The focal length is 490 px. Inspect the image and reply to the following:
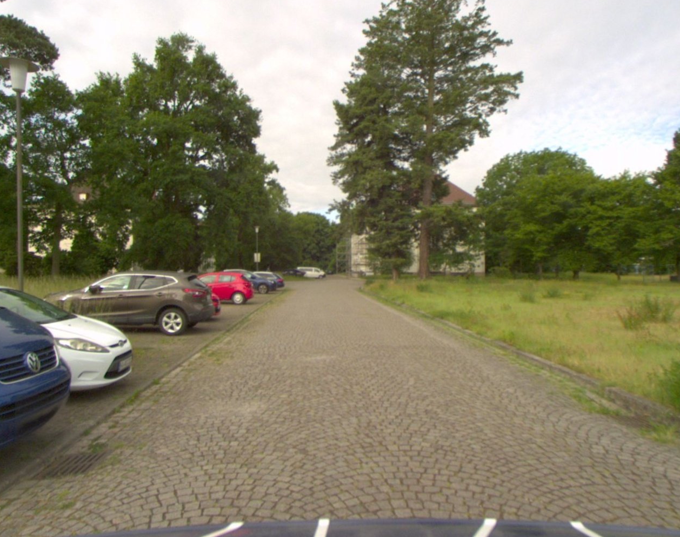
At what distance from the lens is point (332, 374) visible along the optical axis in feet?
25.6

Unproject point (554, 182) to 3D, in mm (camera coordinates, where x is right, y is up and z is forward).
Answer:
(21319, 8473, 49638)

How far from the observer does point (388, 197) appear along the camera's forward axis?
43.9 m

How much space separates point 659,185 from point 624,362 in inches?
1433

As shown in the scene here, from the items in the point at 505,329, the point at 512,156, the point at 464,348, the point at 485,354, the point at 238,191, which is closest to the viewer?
the point at 485,354

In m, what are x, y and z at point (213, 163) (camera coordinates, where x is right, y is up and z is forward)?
(-15.36, 12.76, 59.77)

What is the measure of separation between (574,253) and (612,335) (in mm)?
40267

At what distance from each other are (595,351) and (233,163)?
5084 cm

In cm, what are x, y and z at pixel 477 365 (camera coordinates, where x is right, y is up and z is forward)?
(245, -173, 883)

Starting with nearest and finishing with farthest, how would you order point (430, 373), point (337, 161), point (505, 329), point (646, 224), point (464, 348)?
point (430, 373)
point (464, 348)
point (505, 329)
point (646, 224)
point (337, 161)

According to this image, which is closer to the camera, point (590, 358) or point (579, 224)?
point (590, 358)

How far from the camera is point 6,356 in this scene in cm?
393

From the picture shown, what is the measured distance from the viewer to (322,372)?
794 cm

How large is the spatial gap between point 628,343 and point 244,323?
10.5 m

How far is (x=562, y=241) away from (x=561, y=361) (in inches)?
1884

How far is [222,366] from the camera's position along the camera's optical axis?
879cm

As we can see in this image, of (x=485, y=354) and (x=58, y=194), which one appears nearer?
(x=485, y=354)

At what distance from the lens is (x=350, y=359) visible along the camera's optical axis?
359 inches

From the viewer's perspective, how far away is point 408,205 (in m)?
49.6

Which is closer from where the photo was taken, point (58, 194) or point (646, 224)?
point (58, 194)

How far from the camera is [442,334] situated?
508 inches

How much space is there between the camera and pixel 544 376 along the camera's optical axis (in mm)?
8173

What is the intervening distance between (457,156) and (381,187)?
7557 millimetres
